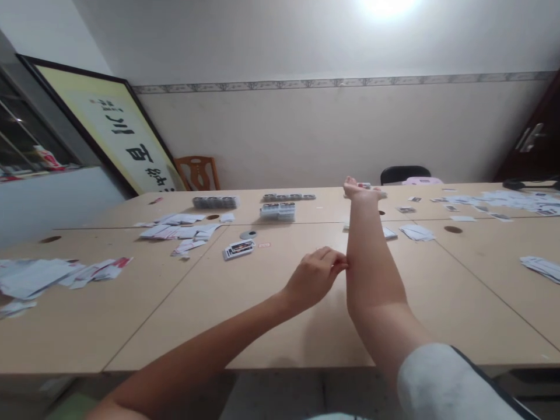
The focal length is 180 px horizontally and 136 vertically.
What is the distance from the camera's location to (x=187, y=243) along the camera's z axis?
687 mm

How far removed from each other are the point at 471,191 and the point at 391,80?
4.860ft

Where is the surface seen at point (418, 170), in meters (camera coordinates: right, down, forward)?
(1.239, -0.474, 1.467)

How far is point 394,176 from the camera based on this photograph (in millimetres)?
1470

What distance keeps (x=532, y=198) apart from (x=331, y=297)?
1196 millimetres

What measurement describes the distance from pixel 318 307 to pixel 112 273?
0.58m

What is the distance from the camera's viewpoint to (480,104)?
4.412 feet

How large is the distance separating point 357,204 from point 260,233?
439 mm

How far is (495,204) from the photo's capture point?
0.68 meters

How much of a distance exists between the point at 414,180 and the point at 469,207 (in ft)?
2.93

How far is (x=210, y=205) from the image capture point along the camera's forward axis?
0.98m

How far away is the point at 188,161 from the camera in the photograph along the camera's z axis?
92.56 inches

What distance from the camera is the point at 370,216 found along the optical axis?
0.32 meters

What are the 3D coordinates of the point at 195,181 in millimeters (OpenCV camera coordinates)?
(-1025, -471, 2544)

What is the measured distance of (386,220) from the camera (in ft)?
2.20

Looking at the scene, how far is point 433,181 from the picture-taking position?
136.5 cm

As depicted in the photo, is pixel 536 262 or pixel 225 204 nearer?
pixel 536 262

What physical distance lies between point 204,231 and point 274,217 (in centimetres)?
26.0

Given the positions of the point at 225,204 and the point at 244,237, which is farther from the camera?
the point at 225,204

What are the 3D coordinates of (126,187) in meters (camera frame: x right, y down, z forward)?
(-1.326, -0.264, 1.917)
